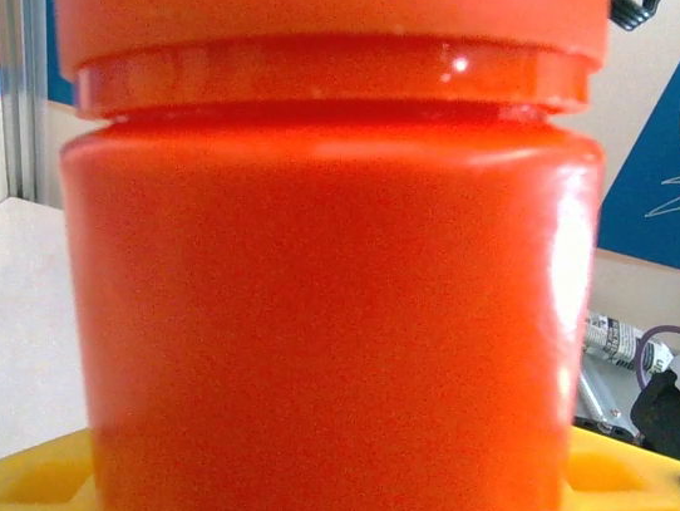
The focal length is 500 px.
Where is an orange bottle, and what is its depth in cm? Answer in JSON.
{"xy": [331, 210], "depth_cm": 4.5}
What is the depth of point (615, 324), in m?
0.66
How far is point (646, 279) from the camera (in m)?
0.68
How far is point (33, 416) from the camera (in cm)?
39.2
